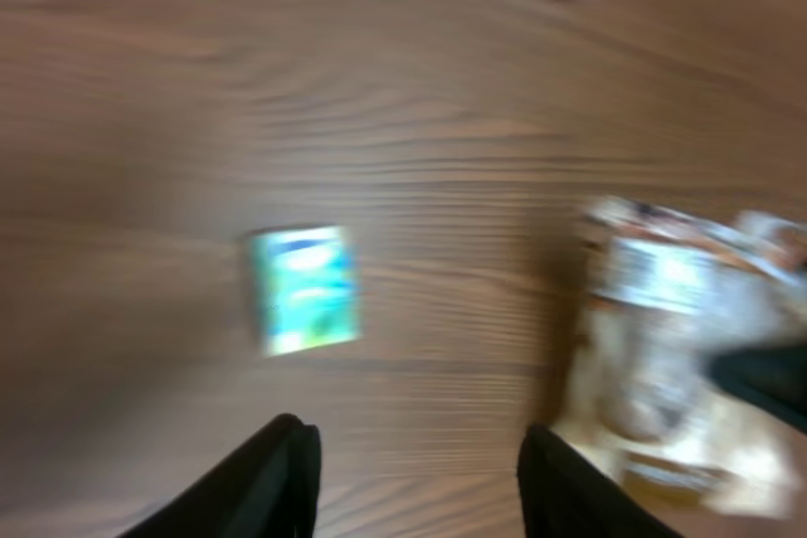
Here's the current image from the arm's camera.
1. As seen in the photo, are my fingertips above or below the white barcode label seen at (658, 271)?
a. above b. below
b. below
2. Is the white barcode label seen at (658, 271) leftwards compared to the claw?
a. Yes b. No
b. No
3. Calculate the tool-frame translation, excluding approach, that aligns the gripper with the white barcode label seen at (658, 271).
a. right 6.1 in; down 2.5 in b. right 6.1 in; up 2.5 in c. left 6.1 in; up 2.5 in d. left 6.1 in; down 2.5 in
a. right 6.1 in; down 2.5 in
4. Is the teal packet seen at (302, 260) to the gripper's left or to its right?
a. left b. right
a. left
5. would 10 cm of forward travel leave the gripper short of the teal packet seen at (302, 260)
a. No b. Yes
b. Yes
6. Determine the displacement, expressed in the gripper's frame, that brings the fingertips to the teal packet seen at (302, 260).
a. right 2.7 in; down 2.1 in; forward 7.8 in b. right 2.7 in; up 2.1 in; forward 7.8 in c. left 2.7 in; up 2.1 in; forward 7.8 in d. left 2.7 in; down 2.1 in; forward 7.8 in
d. left 2.7 in; down 2.1 in; forward 7.8 in
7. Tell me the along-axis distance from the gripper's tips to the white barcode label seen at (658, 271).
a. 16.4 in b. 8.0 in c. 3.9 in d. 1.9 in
b. 8.0 in
